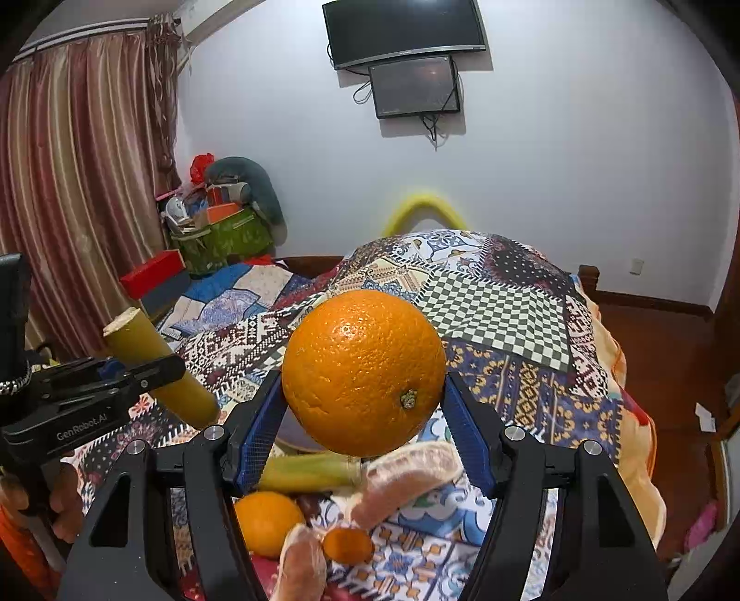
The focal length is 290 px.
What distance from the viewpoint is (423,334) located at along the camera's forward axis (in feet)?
0.33

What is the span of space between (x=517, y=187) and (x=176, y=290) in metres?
1.57

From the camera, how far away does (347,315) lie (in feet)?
0.32

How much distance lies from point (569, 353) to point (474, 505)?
25.4 centimetres

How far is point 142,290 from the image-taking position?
0.87m

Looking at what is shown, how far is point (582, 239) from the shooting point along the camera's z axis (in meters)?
1.09

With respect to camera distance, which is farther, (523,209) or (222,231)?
(222,231)

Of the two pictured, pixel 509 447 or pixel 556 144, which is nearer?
pixel 509 447

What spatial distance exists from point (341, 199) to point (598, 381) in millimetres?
1449

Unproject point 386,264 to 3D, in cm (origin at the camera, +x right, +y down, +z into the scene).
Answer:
(4.9, -8.4, 55.8)

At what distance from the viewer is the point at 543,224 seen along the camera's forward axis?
115.0 cm

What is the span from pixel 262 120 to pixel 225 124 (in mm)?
317

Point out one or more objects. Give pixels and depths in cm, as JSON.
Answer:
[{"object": "stickered orange", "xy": [363, 371], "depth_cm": 8.9}]

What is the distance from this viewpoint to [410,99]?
1.00m

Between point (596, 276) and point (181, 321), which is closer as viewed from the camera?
point (596, 276)

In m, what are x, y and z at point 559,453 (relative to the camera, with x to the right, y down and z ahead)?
(0.057, 0.043, 0.060)

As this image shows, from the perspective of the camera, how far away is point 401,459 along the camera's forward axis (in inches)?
8.75

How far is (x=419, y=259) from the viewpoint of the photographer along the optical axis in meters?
0.56
